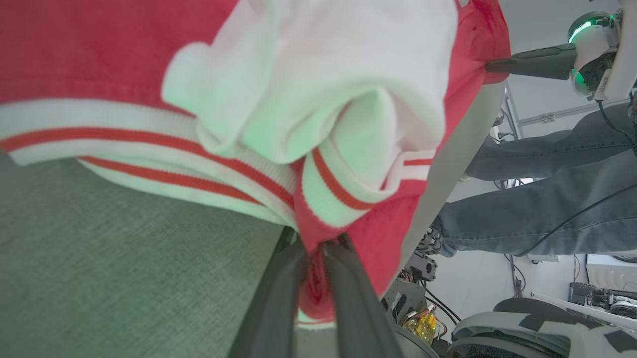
The distance separating the spot at (211,301) and the grey fabric worktop at pixel (100,279) is roughly 4.8 cm.
The distance separating the spot at (52,306) and the spot at (79,198) is roughly 4.0 cm.
The distance separating the spot at (544,149) and the spot at (222,333) is roughly 116.4 cm.
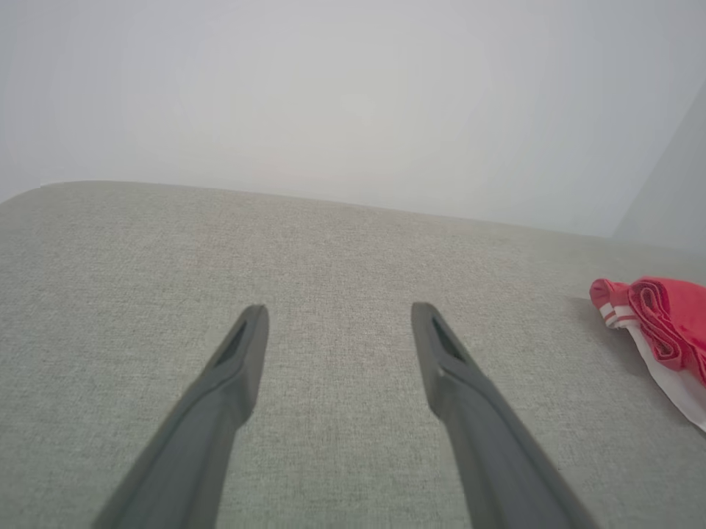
The distance separating the spot at (371,469) and the spot at (435,69) is roughly 58.6 cm.
The distance separating the spot at (679,331) and the spot at (478,462) is roughly 28.9 cm.
The distance separating the spot at (538,397) and the spot at (483,101) is roughly 52.6 cm.
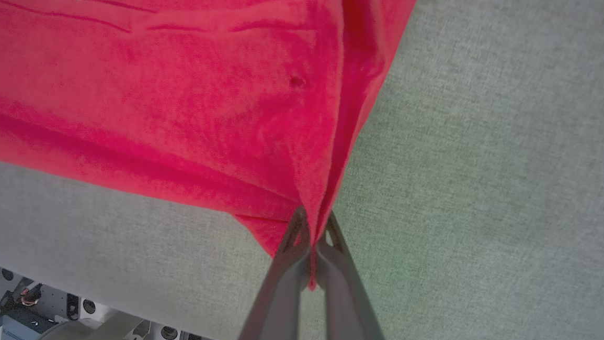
The distance separating the spot at (156,8) and the garment at pixel (158,84) is roughly 3.1 cm.
The distance separating the spot at (549,70) and the spot at (149,179) is roughly 18.7 cm.
The distance separating the spot at (48,92) and the spot at (486,233) is roughly 22.3 cm.
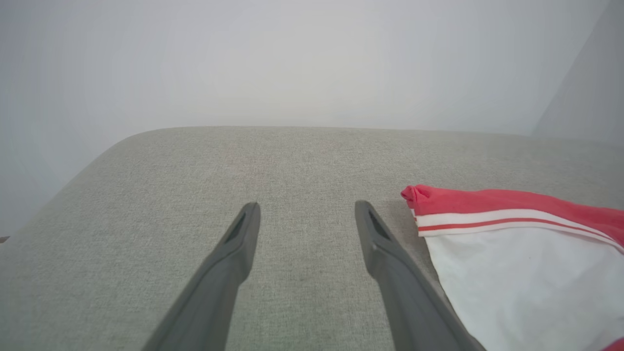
The distance separating the spot at (274,202) and the spot at (387,57) is roughly 46.8 cm.
The distance separating the spot at (427,29) and the spot at (577,110) is roughly 56.0 cm.
The distance separating the spot at (367,224) and the spot at (215,83) is roughly 57.9 cm.
